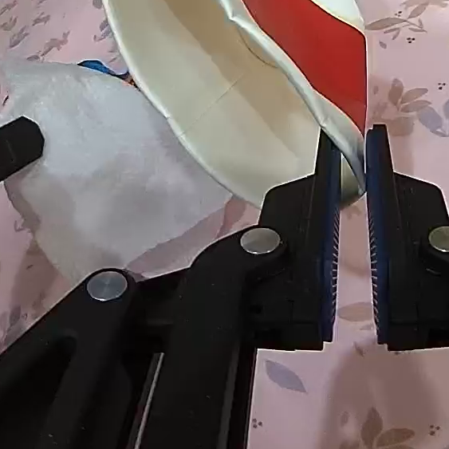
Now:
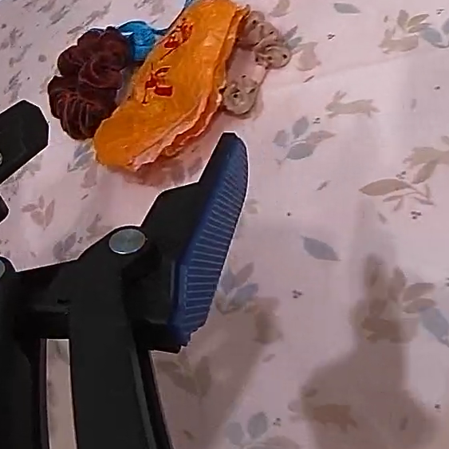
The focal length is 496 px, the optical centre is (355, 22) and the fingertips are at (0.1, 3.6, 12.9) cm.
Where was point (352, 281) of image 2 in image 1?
[322, 414]
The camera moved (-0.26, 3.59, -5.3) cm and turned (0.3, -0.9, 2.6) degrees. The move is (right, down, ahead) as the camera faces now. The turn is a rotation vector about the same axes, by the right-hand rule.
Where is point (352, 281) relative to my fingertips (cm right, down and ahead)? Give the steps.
Same point in image 1: (322, 414)
Lens distortion: too large to triangulate
Depth ~ 19.2 cm
Right of the camera ~ -0.1 cm
Down from the camera ~ 11.1 cm
Offset = (right, down, depth) - fingertips = (-0.1, 11.1, 19.2) - (0.1, 3.6, 12.9) = (-0.2, 7.5, 6.3) cm
Between the fingers? no
